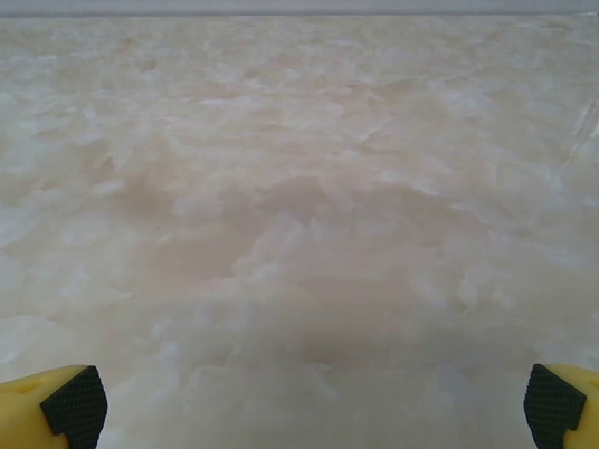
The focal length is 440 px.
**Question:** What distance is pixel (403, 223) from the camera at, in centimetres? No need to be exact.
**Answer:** about 23 cm

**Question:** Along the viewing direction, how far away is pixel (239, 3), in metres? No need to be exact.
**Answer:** about 0.41 m

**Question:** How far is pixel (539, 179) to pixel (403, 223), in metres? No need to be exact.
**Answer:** about 0.09 m

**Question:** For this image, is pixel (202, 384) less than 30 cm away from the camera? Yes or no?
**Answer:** yes

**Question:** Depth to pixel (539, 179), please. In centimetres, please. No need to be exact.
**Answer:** about 24 cm

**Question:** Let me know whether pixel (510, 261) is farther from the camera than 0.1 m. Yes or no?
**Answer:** yes

